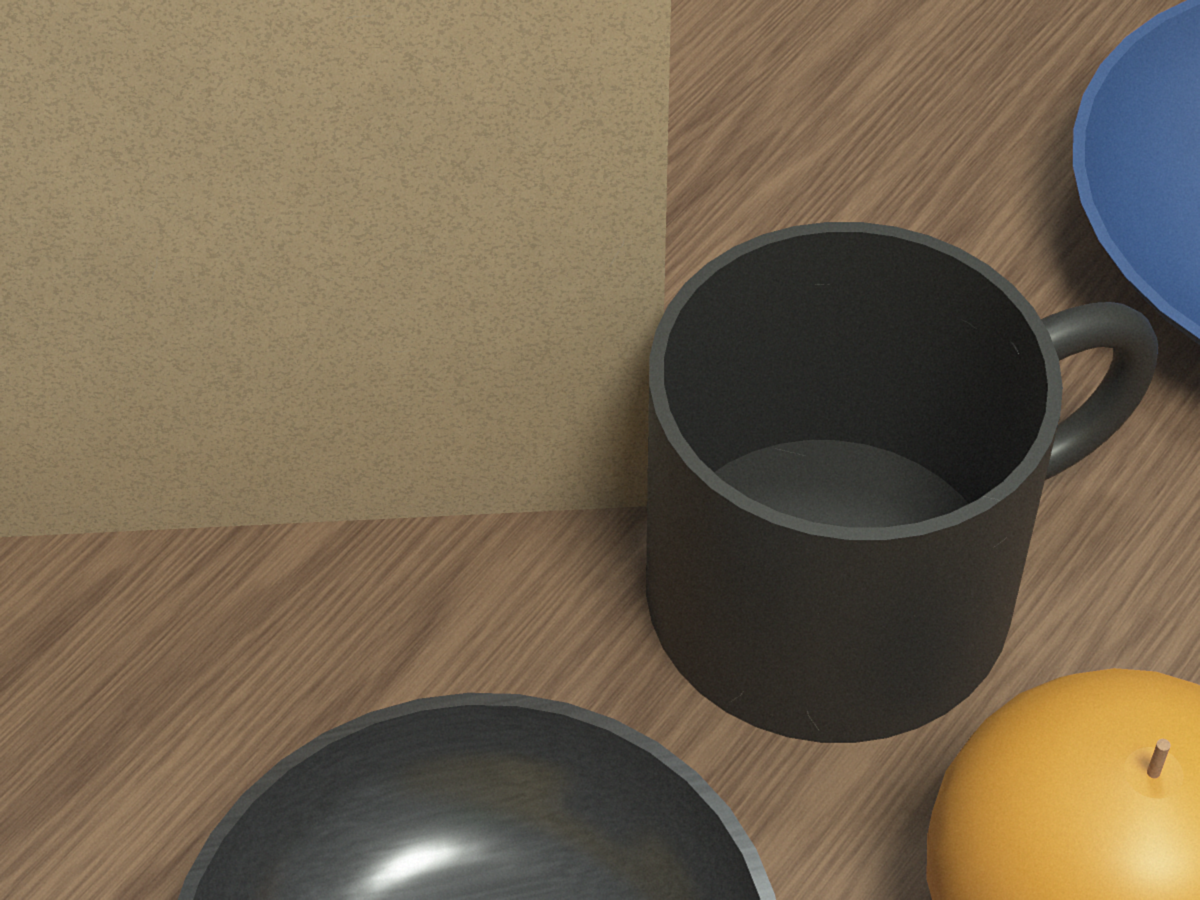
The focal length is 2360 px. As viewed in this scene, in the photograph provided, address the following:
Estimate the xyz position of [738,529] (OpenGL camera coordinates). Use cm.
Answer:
(2.8, -1.6, -47.5)

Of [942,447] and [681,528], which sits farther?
[942,447]

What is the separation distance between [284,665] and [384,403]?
65mm

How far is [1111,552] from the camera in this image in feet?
1.828

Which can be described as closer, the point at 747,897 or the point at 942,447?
the point at 747,897

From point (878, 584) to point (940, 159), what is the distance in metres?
0.195

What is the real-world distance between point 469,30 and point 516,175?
0.131 feet

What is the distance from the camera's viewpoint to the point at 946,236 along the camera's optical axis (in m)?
0.619

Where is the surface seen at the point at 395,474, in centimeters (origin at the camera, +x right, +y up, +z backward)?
(-4.8, -0.6, -55.1)

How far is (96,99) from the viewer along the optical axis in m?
0.452

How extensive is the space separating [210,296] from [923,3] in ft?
0.871

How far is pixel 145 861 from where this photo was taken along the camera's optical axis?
20.05 inches

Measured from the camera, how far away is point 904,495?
22.16 inches

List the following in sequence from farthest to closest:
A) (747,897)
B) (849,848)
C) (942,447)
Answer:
(942,447) > (849,848) > (747,897)

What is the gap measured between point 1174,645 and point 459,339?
0.585ft

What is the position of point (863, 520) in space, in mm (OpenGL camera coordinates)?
(62, -17, -558)

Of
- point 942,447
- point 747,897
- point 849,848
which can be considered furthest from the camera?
point 942,447

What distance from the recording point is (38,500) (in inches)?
21.71

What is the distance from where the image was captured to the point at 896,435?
0.565 meters

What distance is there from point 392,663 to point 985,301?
0.156 metres

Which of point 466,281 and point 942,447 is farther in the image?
point 942,447

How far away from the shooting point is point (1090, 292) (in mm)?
607

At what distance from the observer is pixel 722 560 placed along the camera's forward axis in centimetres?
48.8
